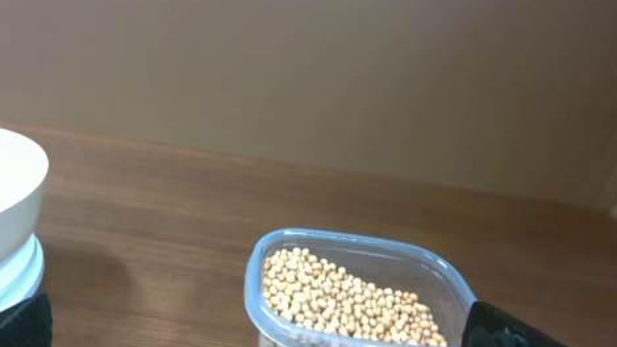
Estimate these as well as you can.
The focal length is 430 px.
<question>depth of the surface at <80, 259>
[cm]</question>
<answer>~36.3 centimetres</answer>
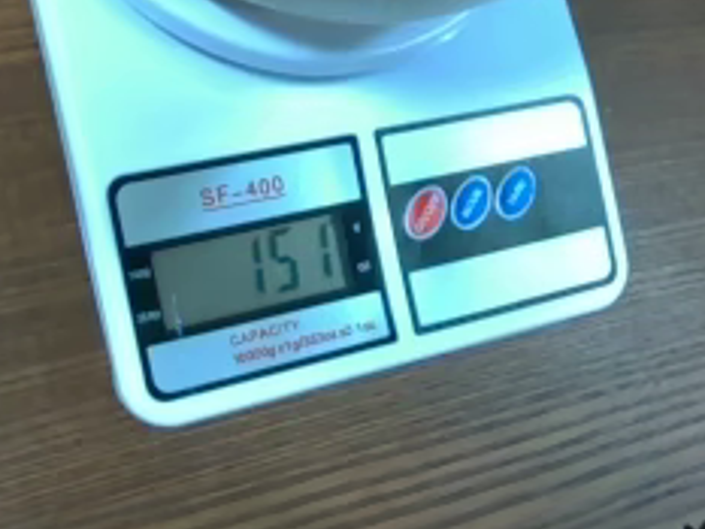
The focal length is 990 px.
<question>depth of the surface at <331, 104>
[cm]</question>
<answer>~25.7 centimetres</answer>
